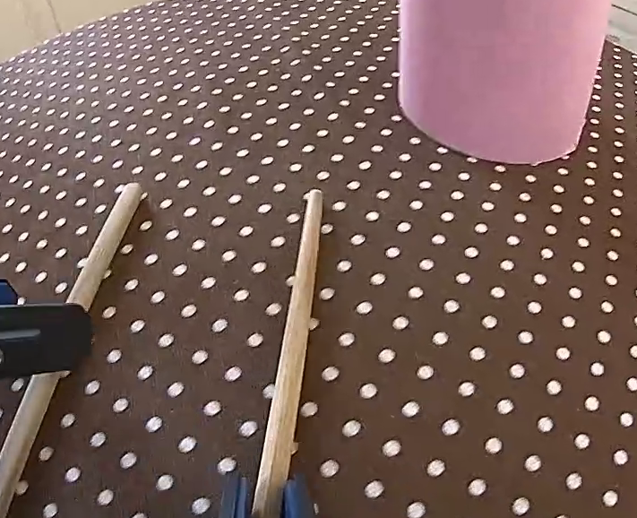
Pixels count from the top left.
Point 208,323 appears at a camera distance of 0.157 m.
From the camera's viewpoint, the closer of point 93,488 and point 437,353 is point 93,488.
Of the pair point 511,391 and point 475,143, the one farther out is point 475,143.
distance from point 93,488 to point 108,429 is roughly 0.017 m
Judging by eye, point 493,68 is 0.178 m from the camera.
The vector from point 475,143 to point 511,391 has a length of 0.100 m.
